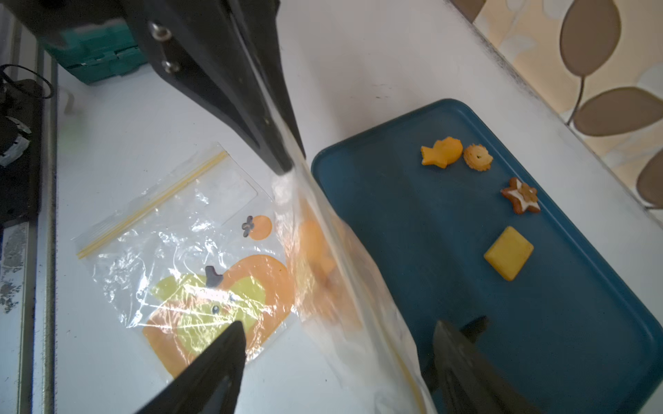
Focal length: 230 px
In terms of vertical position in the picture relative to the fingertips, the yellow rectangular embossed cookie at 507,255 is further up.
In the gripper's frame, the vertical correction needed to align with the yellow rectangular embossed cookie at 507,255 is 3 in down.
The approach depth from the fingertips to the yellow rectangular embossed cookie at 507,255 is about 6 in.
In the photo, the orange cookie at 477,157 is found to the right of the gripper.
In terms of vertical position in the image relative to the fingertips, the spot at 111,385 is further down.
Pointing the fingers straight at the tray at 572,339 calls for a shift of 10 in to the right and 6 in down.
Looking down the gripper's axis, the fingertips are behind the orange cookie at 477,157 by 10 in.
